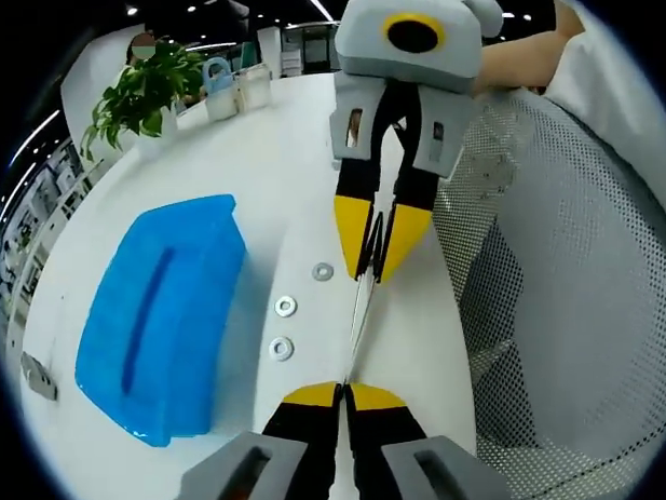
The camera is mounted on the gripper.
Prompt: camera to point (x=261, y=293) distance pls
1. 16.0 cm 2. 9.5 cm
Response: 1. 16.0 cm

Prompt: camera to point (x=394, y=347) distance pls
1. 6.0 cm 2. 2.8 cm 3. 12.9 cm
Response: 3. 12.9 cm

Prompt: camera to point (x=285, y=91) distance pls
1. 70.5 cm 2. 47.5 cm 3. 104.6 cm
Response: 1. 70.5 cm

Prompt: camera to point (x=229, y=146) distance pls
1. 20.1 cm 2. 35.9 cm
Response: 2. 35.9 cm

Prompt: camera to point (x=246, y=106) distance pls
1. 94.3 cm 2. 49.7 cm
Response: 2. 49.7 cm

